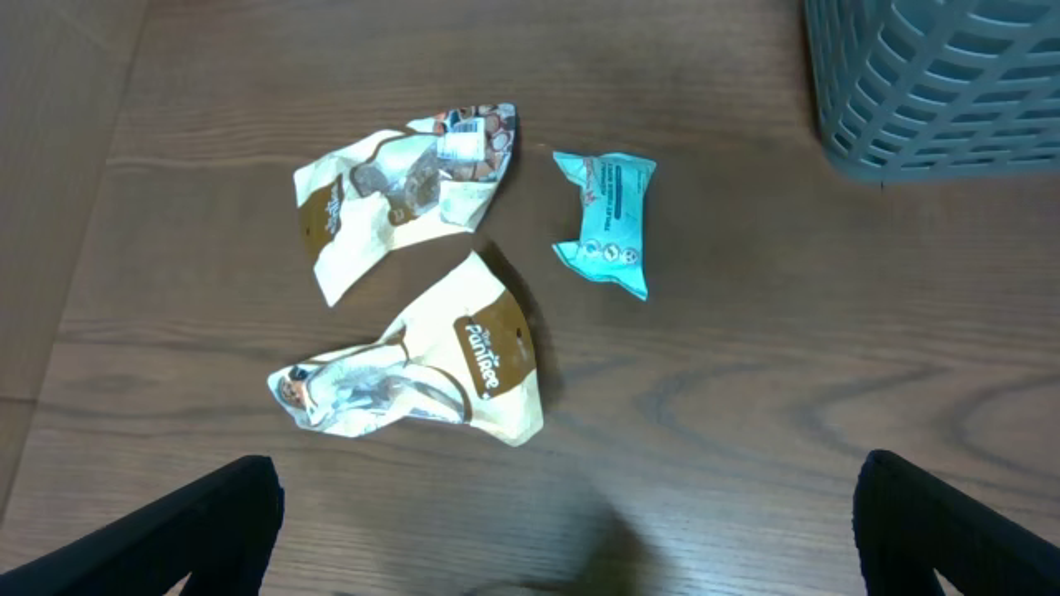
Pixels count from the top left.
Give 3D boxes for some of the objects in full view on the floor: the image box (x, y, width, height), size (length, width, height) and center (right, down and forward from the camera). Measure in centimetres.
1. light blue wrapper: [553, 152, 103, 148], [11.3, 7.5, 4.7], [5.8, -5.7, 43.2] cm
2. white and brown wrapper: [268, 253, 275, 192], [21.1, 14.2, 3.9], [-9.1, 7.8, 43.2] cm
3. white and brown wrapper: [293, 104, 224, 202], [21.9, 13.6, 5.3], [-11.1, -10.1, 47.4] cm

